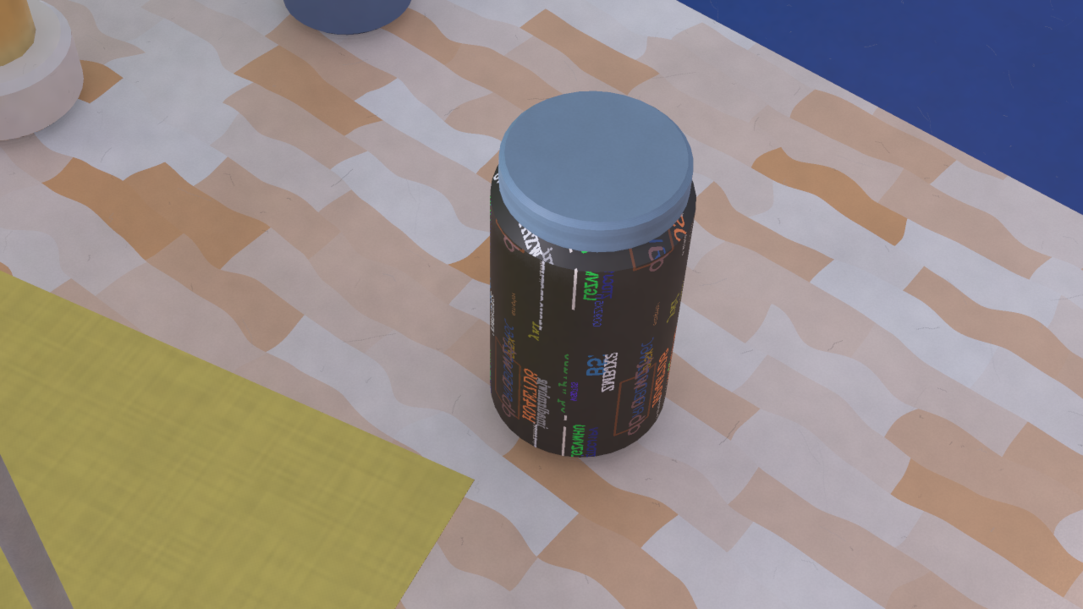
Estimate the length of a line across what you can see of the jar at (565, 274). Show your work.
Physical size ≈ 7.1 cm
Edge pixels: (490, 274), (684, 274)
Apparent size = 684 − 490 = 194 px
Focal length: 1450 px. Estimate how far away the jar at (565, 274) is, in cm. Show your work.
Distance = focal length × physical size / apparent size = 1450 × 7.1 / 194 = 53.1 cm
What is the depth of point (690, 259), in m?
0.661
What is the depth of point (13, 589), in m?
0.546
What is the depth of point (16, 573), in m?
0.414
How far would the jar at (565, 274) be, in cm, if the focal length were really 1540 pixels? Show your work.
Distance = focal length × physical size / apparent size = 1540 × 7.1 / 194 = 56.4 cm
